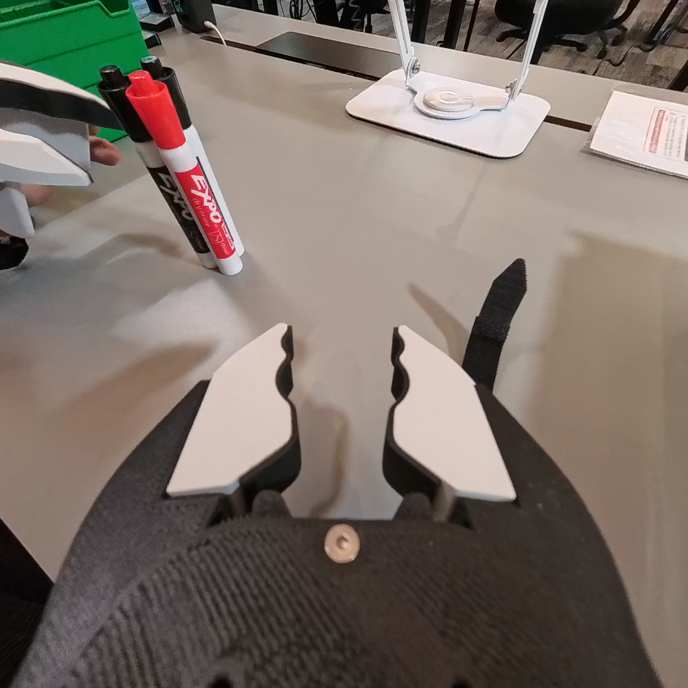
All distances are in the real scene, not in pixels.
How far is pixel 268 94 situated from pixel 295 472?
1.677 feet

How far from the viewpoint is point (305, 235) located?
25.6 cm

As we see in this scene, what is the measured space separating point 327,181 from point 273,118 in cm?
15.5

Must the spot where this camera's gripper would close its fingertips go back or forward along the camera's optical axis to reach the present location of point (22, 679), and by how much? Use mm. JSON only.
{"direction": "back", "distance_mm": 106}

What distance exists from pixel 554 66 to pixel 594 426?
3.271 meters

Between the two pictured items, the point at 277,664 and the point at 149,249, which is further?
the point at 149,249

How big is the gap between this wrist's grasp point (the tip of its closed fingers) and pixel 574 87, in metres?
0.539

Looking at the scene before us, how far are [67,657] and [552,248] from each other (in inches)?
12.66

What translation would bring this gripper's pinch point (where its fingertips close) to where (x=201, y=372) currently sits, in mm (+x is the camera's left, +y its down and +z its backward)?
(94, 26, -44)

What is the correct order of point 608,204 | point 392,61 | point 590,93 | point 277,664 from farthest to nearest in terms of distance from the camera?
point 392,61 > point 590,93 > point 608,204 > point 277,664

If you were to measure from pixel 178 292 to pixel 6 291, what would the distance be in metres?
0.136

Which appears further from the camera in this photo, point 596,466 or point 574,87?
point 574,87

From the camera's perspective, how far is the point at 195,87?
1.362 feet

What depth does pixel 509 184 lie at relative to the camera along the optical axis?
0.954ft

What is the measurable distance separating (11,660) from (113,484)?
23.0 centimetres

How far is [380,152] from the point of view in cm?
32.4

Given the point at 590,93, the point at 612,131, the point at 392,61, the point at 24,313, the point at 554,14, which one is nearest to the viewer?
the point at 24,313

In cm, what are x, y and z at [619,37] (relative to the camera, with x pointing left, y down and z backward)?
(-230.5, -256.9, -241.6)

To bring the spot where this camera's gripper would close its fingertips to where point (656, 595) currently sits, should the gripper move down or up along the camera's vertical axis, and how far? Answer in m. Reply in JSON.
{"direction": "down", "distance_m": 0.121}

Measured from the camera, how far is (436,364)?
4.05 inches

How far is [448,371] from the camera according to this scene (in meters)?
0.099

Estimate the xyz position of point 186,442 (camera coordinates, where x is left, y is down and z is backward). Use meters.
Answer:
(0.039, 0.025, -0.072)

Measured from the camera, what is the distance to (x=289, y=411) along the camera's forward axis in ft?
0.269

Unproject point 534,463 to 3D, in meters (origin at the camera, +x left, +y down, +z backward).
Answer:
(-0.046, 0.029, -0.070)

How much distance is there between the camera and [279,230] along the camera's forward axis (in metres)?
0.260

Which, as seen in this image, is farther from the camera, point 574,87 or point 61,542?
point 574,87

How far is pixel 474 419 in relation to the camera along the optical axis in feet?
0.265
